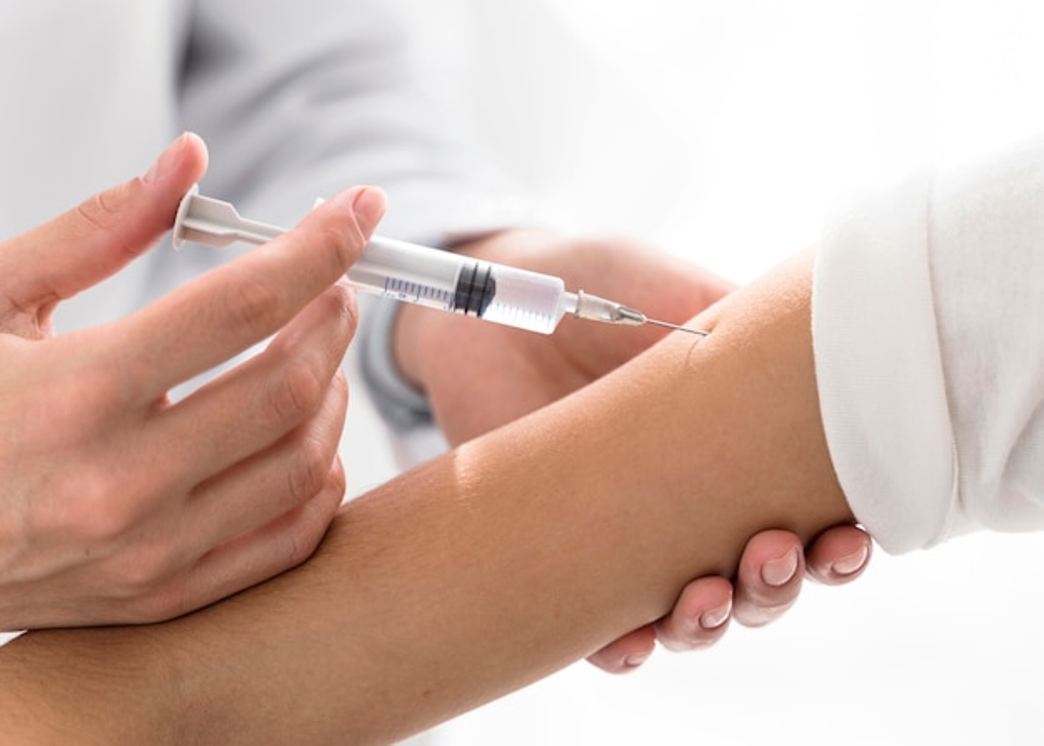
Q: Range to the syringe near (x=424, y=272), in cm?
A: around 46.4 centimeters
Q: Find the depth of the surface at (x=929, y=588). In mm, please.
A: around 687 millimeters
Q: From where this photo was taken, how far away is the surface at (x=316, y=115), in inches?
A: around 26.7 inches
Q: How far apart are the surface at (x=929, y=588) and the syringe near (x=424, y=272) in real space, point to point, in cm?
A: around 30.1 centimeters
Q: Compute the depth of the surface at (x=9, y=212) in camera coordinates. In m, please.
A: around 0.615 meters
